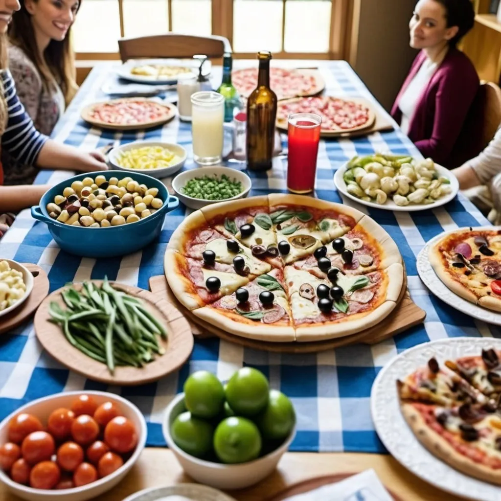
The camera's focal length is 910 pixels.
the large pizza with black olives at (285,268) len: 0.38 m
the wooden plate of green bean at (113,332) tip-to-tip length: 0.22 m
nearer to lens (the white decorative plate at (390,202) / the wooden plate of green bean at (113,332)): The wooden plate of green bean
